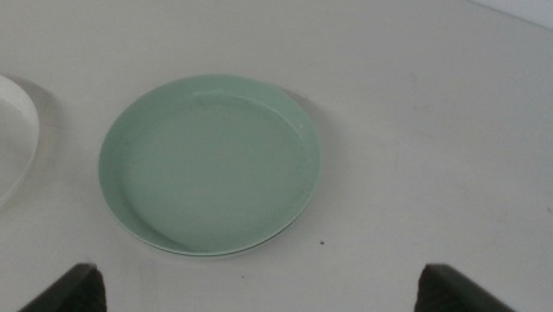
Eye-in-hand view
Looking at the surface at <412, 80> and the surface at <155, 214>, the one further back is the surface at <412, 80>.
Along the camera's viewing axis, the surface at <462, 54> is fifty-nine centimetres out.
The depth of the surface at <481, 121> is fifty-four centimetres.
